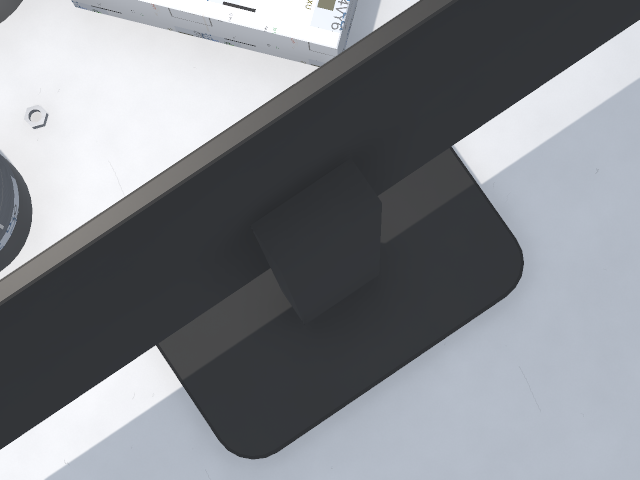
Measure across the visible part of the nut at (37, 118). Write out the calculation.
Physical size ≈ 1.5 cm
Opposite edges: (27, 108), (44, 125)
Apparent size = √((44 - 27)² + (125 - 108)²) = 24 px
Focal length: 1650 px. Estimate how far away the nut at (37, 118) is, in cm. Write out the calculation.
Depth = focal length · physical size / apparent size = 1650 · 1.5 / 24 = 103.1 cm
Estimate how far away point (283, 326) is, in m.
1.009
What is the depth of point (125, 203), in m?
0.596
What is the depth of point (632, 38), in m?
1.038
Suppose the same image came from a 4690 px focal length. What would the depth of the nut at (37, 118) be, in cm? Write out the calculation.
Depth = focal length · physical size / apparent size = 4690 · 1.5 / 24 = 293.1 cm
